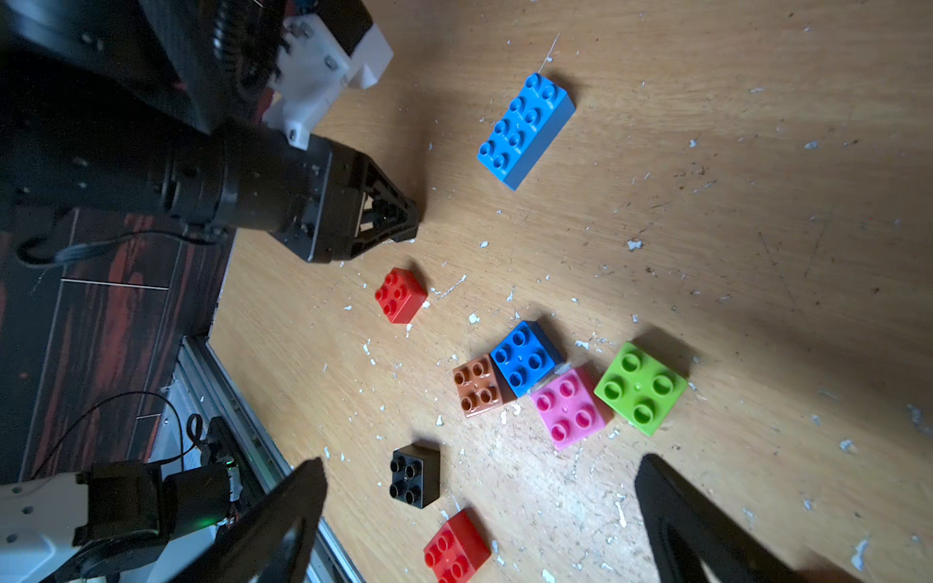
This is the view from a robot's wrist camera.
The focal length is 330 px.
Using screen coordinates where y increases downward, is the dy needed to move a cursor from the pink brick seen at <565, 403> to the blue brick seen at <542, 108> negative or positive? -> negative
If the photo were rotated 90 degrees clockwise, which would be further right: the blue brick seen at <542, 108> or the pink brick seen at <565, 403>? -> the blue brick
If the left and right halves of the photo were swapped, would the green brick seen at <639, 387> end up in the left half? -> yes
